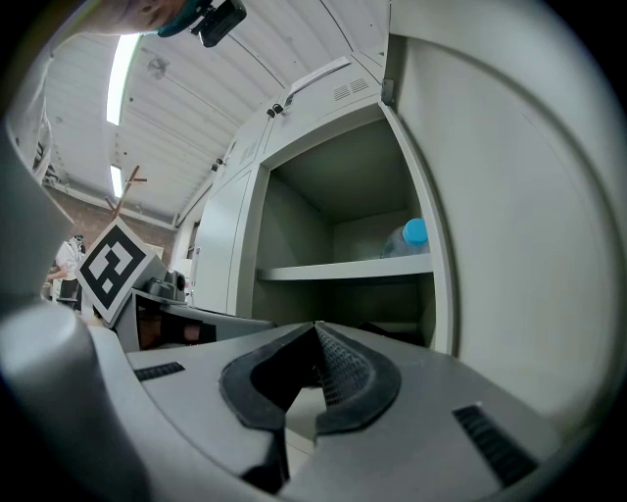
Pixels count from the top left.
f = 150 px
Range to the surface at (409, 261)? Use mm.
around 143 millimeters

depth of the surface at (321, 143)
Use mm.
around 238 millimeters

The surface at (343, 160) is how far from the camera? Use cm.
around 27.9 centimeters

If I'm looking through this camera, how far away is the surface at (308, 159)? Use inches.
around 11.0 inches

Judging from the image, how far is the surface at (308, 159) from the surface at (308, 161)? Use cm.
around 0.6 centimeters

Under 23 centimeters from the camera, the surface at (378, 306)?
no

